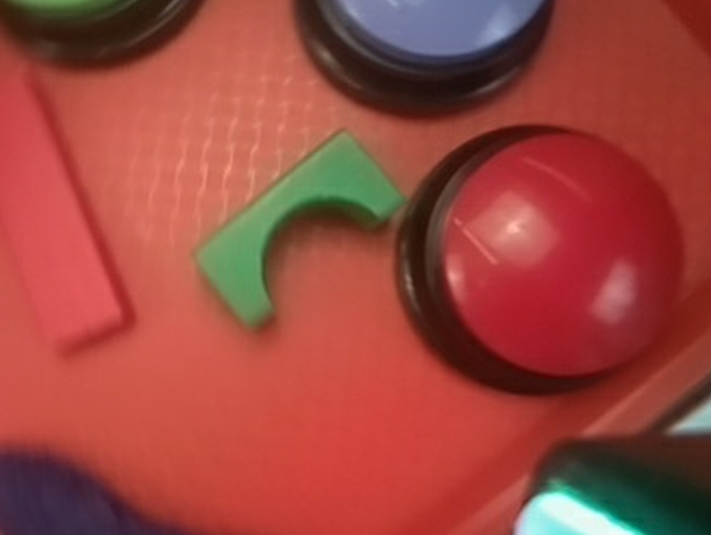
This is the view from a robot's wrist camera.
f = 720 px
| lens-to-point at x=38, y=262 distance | 9 inches |
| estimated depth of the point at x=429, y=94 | 10 inches |
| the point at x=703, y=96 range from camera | 10 inches |
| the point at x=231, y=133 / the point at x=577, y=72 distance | 5 inches |
